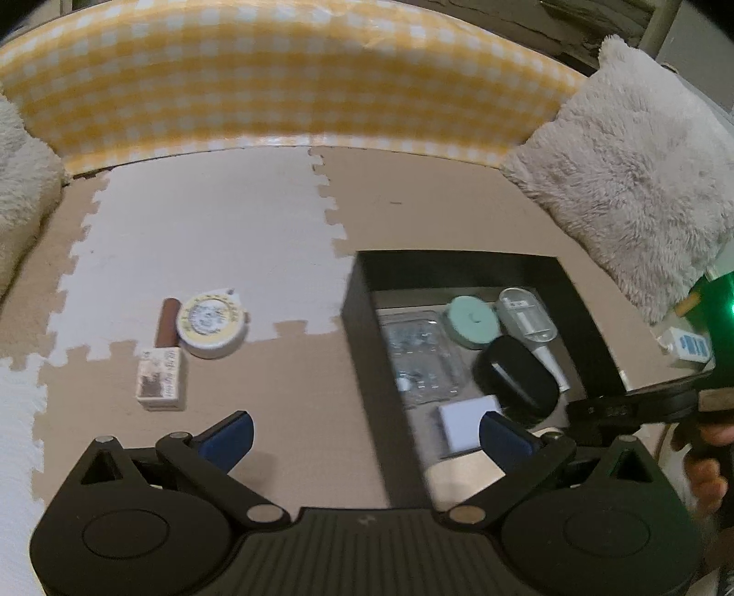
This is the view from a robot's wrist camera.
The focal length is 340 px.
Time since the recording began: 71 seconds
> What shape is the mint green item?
The mint green item is round, like a short disc.
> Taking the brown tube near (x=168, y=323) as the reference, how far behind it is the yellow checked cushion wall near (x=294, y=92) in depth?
11.0 cm.
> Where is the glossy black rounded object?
It is inside the dark open box, among other small items.
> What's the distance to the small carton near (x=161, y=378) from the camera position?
19.9 cm.
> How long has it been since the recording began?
It has been 71 seconds since the recording began.
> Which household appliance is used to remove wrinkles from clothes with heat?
An iron is used to remove wrinkles from clothes with heat.
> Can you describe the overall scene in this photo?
A black two-jawed gripper looks down on a floor of white and tan interlocking mats, where a dark open box holds several small items and a few more lie to its left. A yellow and white checked barrier runs across the back, with fluffy pale cushions at the sides. Part of a hand and another dark device can be seen at the right edge.
